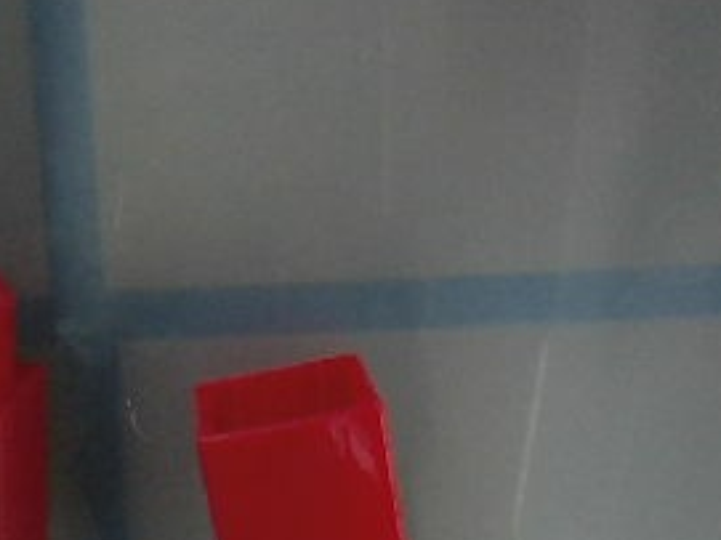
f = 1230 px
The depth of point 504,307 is 9.3 inches.
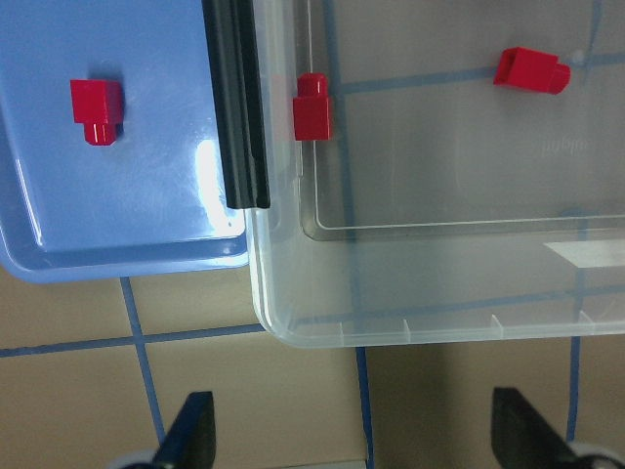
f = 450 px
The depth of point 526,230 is 18.0 inches.
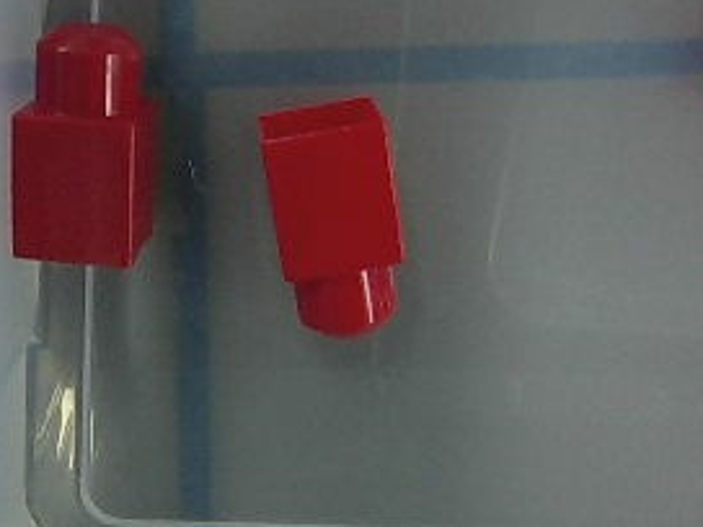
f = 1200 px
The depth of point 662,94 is 13.1 inches.
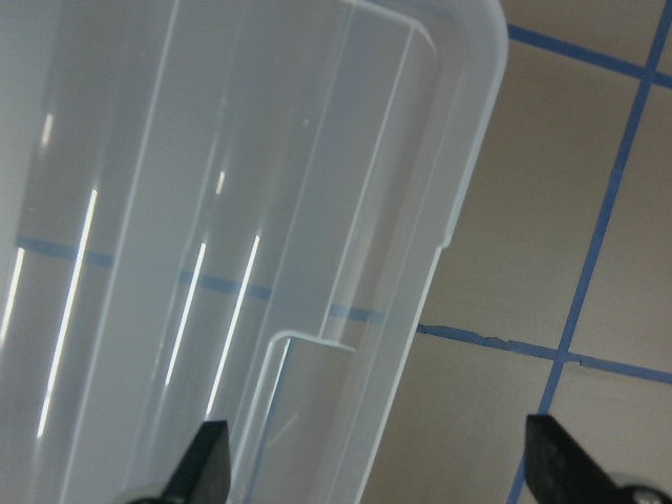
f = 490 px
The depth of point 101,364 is 15.1 inches.
